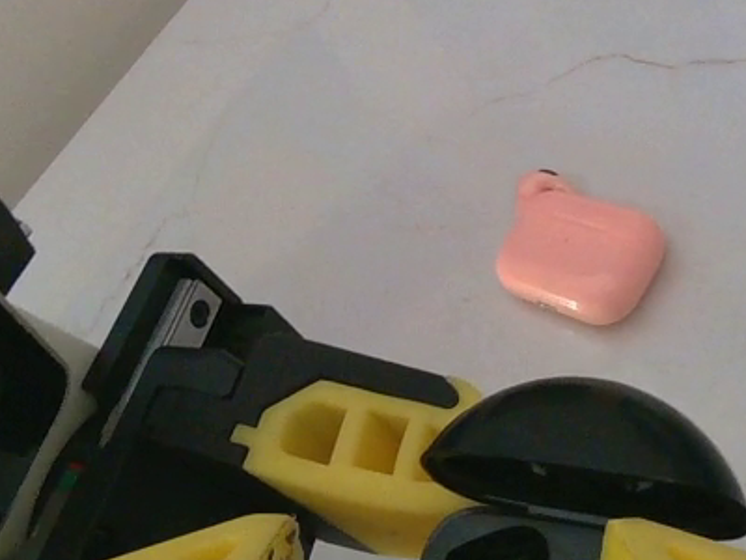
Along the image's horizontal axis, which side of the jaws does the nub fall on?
right
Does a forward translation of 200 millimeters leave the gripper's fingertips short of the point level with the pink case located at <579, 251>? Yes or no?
no
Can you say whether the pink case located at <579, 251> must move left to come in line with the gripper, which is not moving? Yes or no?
yes
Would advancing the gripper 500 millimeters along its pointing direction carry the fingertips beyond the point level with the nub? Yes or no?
yes
